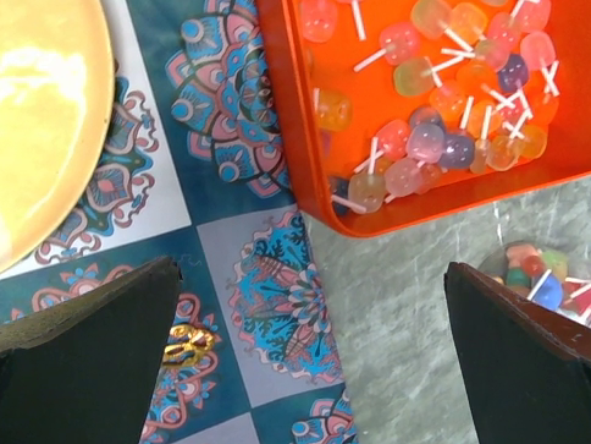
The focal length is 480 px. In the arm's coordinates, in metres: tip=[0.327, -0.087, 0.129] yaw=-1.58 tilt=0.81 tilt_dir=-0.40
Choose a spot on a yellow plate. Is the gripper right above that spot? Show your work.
Yellow plate: at (3, 91)
Going straight down, the gripper lands at: (242, 219)
Error right in the image ≈ -0.103 m
Error up in the image ≈ 0.061 m
Image right, in the arm's axes = (cos(yaw), sin(yaw)) = (cos(-1.58), sin(-1.58)) = (-0.009, -1.000)
Image up, in the arm's axes = (-sin(yaw), cos(yaw)) = (1.000, -0.009)
Move = error right · image right + error up · image up = -0.103 · (-0.009, -1.000) + 0.061 · (1.000, -0.009) = (0.062, 0.102) m
Goal = tip + move = (0.327, -0.087) + (0.062, 0.102) = (0.389, 0.015) m
Length of the move = √(0.062² + 0.102²) = 0.119 m
Lined up (within 0.02 m)? 0.119 ≥ 0.02, so no
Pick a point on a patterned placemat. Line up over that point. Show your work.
Patterned placemat: at (272, 274)
Going straight down, the gripper lands at: (242, 219)
Error right in the image ≈ 0.016 m
Error up in the image ≈ -0.032 m
Image right, in the arm's axes = (cos(yaw), sin(yaw)) = (cos(-1.58), sin(-1.58)) = (-0.009, -1.000)
Image up, in the arm's axes = (-sin(yaw), cos(yaw)) = (1.000, -0.009)
Move = error right · image right + error up · image up = 0.016 · (-0.009, -1.000) + (-0.032) · (1.000, -0.009) = (-0.032, -0.016) m
Goal = tip + move = (0.327, -0.087) + (-0.032, -0.016) = (0.295, -0.103) m
Length of the move = √((-0.032)² + (-0.016)²) = 0.036 m
Lined up before the move (within 0.02 m)? 0.036 ≥ 0.02, so no
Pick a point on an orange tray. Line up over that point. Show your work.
Orange tray: at (454, 55)
Going straight down, the gripper lands at: (242, 219)
Error right in the image ≈ 0.124 m
Error up in the image ≈ 0.091 m
Image right, in the arm's axes = (cos(yaw), sin(yaw)) = (cos(-1.58), sin(-1.58)) = (-0.009, -1.000)
Image up, in the arm's axes = (-sin(yaw), cos(yaw)) = (1.000, -0.009)
Move = error right · image right + error up · image up = 0.124 · (-0.009, -1.000) + 0.091 · (1.000, -0.009) = (0.090, -0.125) m
Goal = tip + move = (0.327, -0.087) + (0.090, -0.125) = (0.417, -0.212) m
Length of the move = √(0.090² + (-0.125)²) = 0.154 m
Lined up before the move (within 0.02 m)? 0.154 ≥ 0.02, so no
